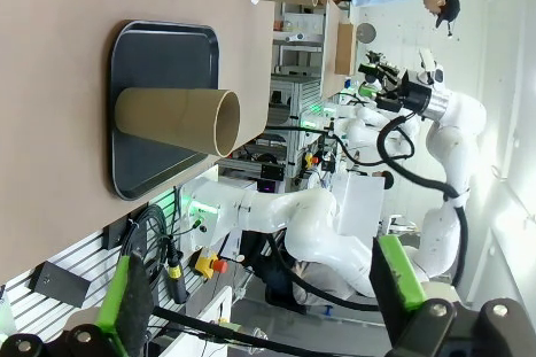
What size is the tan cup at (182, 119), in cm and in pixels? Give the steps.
Real size ≈ 16.8 cm
Endpoints: (115, 116), (238, 123)
Size in the image = √((238 - 115)² + (123 - 116)²) = 123 px
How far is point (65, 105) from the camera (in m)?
0.471
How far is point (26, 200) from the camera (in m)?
0.427
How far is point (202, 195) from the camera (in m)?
1.124
